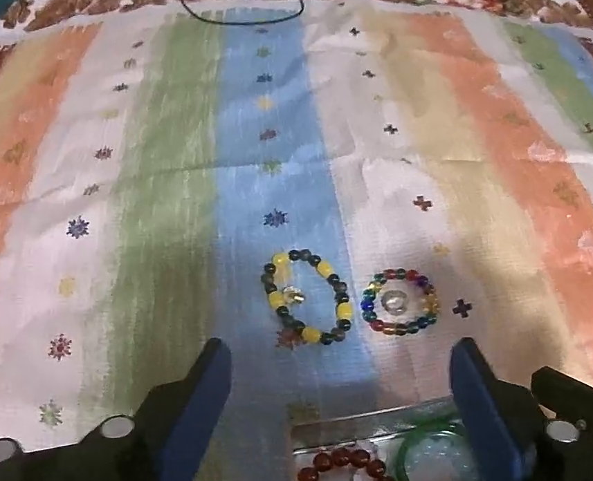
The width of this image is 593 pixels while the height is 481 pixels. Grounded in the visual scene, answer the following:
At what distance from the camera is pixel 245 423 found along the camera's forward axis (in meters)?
0.275

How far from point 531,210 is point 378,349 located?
0.230 m

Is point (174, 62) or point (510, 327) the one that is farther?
point (174, 62)

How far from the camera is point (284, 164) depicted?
0.422 meters

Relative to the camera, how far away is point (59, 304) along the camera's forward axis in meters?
0.318

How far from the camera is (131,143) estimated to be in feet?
1.435

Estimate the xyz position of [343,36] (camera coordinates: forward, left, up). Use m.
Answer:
(0.582, -0.065, 0.304)

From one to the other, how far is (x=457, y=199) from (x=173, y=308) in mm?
283

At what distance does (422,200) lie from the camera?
15.60 inches

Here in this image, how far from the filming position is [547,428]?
0.068 metres

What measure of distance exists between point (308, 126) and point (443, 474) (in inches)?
14.40

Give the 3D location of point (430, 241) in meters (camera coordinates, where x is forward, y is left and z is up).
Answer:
(0.368, -0.119, -0.001)

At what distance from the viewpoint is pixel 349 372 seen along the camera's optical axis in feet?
0.989

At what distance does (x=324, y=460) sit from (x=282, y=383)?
2.62 inches

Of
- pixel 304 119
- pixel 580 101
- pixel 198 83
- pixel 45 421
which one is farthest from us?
pixel 580 101

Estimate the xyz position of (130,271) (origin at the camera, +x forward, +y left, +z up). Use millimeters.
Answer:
(343, 142, -26)

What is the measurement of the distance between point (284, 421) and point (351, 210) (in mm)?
198

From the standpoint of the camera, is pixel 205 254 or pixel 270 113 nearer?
pixel 205 254

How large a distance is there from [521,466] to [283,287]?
0.286 m

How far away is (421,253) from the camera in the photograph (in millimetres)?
360

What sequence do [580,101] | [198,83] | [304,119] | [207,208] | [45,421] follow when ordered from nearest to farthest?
1. [45,421]
2. [207,208]
3. [304,119]
4. [198,83]
5. [580,101]

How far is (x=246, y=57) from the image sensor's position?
0.540 metres
